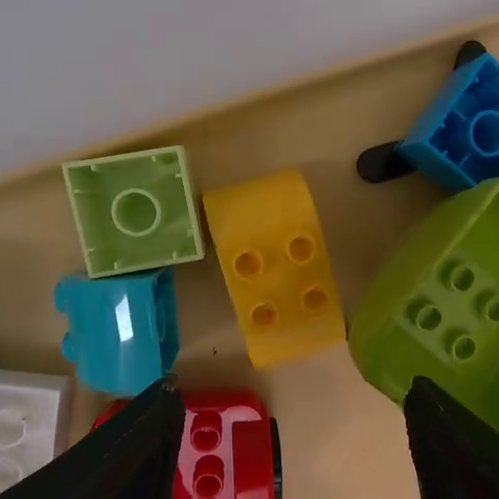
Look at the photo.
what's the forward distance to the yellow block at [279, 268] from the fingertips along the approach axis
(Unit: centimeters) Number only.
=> 3.9
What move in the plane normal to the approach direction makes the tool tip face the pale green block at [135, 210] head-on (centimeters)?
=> 4.6 to the left, 3.1 up
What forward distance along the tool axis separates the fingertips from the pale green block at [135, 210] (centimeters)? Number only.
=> 4.2
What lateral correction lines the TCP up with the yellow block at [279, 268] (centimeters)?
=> 0.4 to the left
